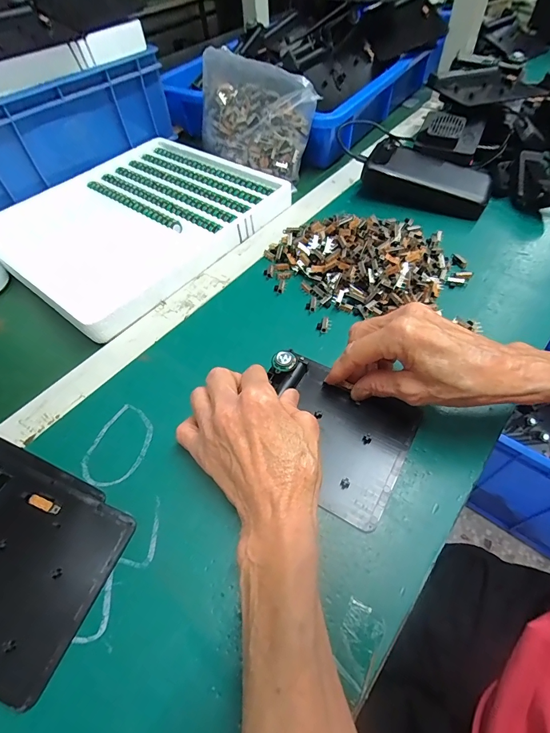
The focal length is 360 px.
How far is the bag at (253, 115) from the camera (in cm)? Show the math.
Edge pixels: (202, 87), (311, 127)
Physical span: about 16.3 cm
Span in the image = sqrt((311 - 202)^2 + (127 - 87)^2) = 116 px
Depth = focal length * physical span / span in the image = 360 * 16.3 / 116 = 50.6 cm
